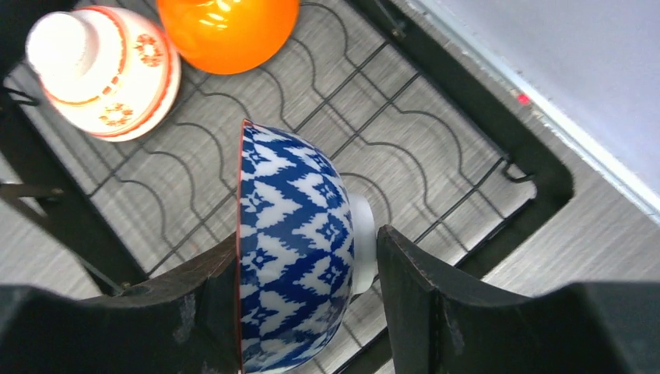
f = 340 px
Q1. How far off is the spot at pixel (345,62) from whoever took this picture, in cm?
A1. The spot at pixel (345,62) sits about 27.4 centimeters away.

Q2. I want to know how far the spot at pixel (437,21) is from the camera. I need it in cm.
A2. Approximately 28.1 centimeters.

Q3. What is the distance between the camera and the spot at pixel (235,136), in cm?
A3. 27.9 centimeters.

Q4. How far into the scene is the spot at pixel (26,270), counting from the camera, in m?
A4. It's roughly 0.327 meters from the lens.

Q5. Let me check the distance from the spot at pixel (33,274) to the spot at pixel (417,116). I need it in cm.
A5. I get 39.0 centimeters.

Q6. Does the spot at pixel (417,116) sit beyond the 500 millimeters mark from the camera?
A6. no

